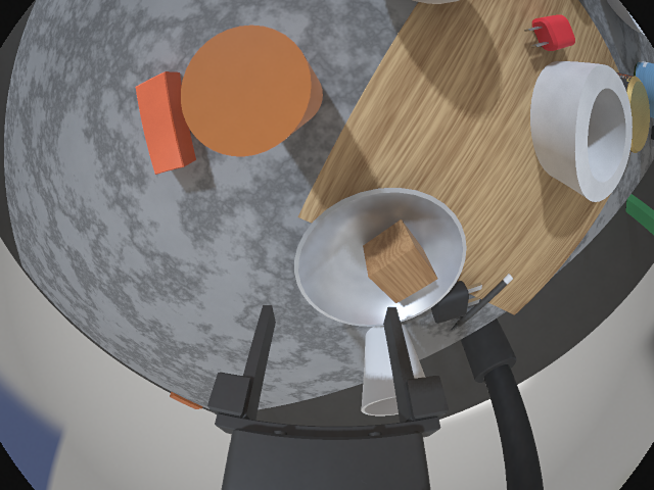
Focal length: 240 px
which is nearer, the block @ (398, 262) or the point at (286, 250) Between the block @ (398, 262) and the point at (286, 250), the lens is nearest to the block @ (398, 262).
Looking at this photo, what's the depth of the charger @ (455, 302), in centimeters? The depth of the charger @ (455, 302) is 19.3 centimeters.
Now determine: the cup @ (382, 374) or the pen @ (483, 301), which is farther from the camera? When the cup @ (382, 374) and the pen @ (483, 301) are compared by camera distance, the farther is the pen.
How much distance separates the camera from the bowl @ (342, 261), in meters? The bowl @ (342, 261) lies at roughly 0.191 meters from the camera.
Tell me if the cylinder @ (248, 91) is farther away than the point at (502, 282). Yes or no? No
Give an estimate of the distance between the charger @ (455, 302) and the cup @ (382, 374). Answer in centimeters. The segment joining the charger @ (455, 302) and the cup @ (382, 374) has a length of 9.3 centimeters.
